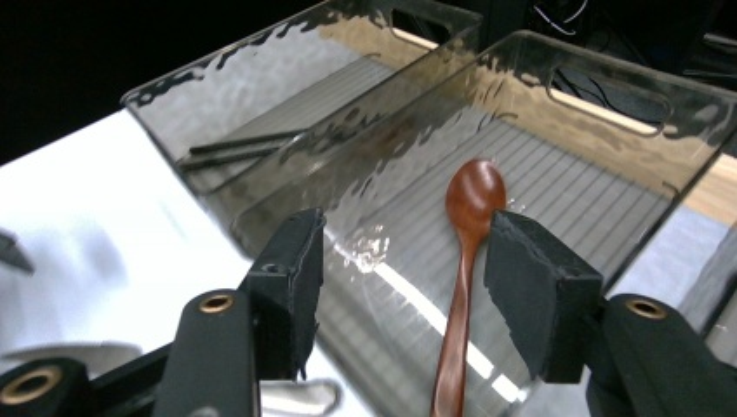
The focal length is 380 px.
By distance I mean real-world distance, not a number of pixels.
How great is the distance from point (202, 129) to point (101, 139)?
13.5 cm

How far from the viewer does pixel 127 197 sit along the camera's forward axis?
1.107ft

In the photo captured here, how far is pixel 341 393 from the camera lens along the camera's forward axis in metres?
0.209

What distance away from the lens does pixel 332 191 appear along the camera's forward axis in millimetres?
254

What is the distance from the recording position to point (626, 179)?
27.7 cm

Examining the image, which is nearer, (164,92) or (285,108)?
(164,92)

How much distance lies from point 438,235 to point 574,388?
0.390ft

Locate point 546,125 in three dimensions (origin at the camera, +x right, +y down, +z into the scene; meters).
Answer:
(0.149, -0.069, 0.315)

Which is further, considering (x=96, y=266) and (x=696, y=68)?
(x=696, y=68)

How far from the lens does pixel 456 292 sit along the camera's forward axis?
23.1 centimetres

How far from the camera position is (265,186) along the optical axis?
9.37 inches

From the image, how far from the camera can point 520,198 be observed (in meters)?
0.280

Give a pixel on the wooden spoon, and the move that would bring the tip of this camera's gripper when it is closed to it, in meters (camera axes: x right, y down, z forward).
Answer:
(464, 252), offset (0.054, 0.022, 0.132)

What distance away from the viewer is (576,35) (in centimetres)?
139.4

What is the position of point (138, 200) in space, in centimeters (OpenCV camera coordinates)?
(-20.3, -0.7, 33.2)

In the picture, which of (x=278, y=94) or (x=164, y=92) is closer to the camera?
(x=164, y=92)

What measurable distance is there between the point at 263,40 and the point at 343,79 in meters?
0.094

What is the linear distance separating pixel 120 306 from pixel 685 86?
39.7 cm
